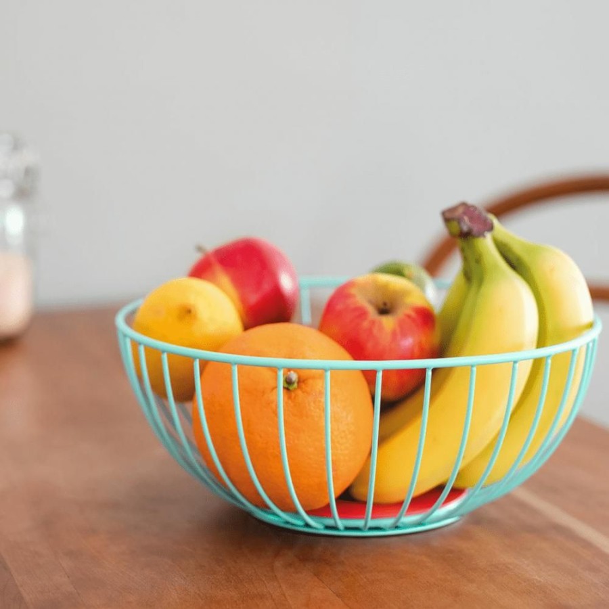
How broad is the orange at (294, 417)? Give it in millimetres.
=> roughly 103 mm
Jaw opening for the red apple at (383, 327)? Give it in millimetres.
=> Best guess: 72 mm.
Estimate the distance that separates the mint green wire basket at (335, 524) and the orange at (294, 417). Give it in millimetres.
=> Just about 79 mm.
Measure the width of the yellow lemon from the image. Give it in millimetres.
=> Close to 72 mm.
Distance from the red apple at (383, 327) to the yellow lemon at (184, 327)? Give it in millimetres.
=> Estimated: 116 mm.
